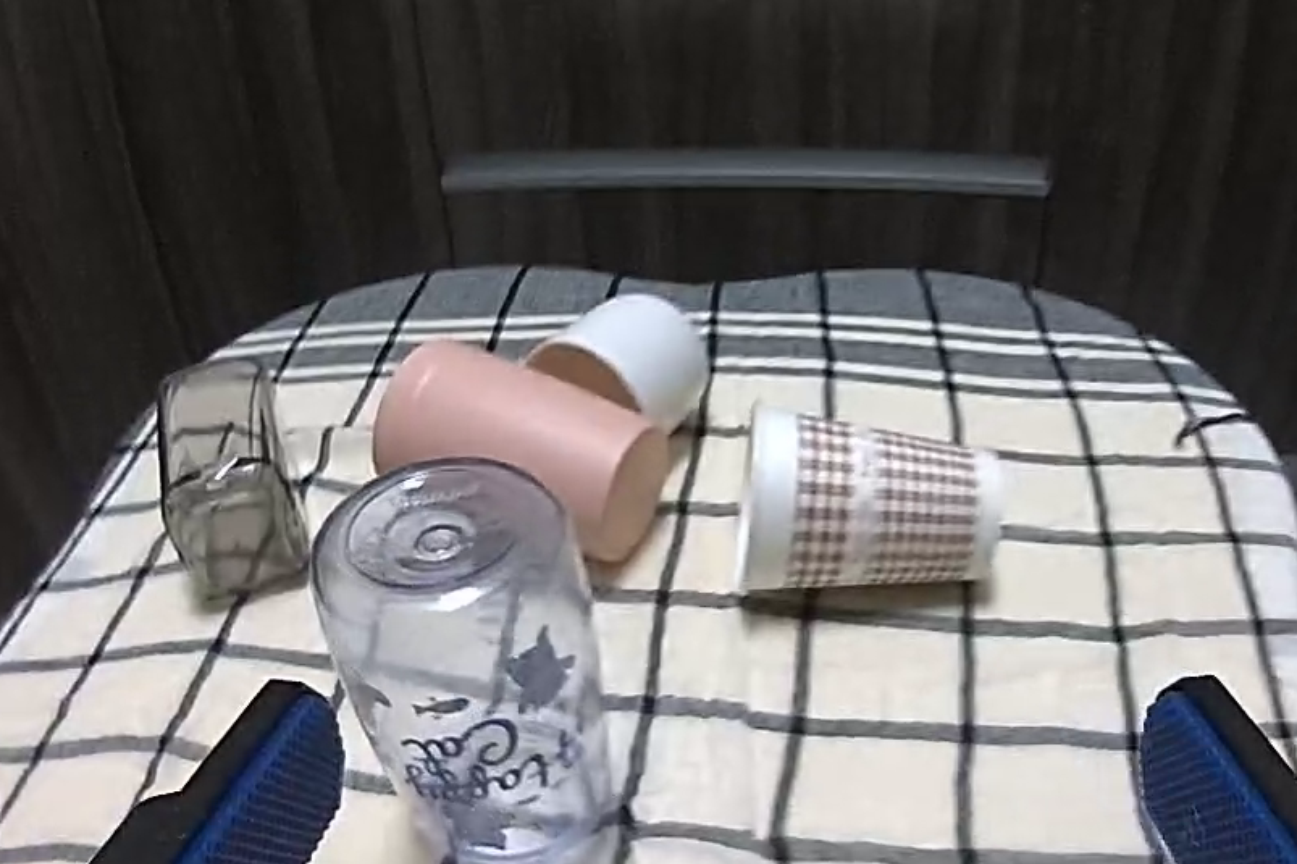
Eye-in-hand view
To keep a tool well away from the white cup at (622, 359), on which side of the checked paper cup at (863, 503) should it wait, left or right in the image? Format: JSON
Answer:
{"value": "right"}
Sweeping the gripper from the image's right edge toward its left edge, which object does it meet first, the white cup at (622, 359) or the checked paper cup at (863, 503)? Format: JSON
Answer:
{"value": "the checked paper cup"}
